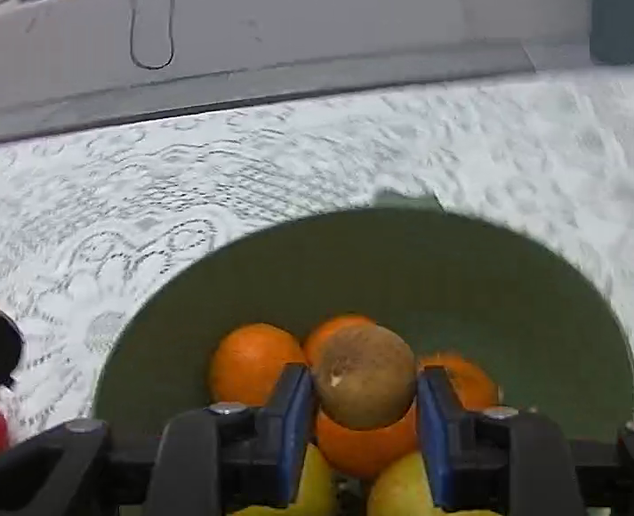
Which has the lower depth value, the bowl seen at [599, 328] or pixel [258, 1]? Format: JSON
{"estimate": "bowl seen at [599, 328]"}
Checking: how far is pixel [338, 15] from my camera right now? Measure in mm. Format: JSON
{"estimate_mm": 1659}
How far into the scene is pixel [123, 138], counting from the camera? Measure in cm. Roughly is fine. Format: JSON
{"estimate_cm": 60}
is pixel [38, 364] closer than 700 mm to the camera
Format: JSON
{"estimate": true}
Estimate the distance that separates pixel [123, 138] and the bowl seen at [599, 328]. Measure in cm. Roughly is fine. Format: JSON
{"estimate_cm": 49}
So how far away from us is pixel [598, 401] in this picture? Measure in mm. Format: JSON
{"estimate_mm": 226}
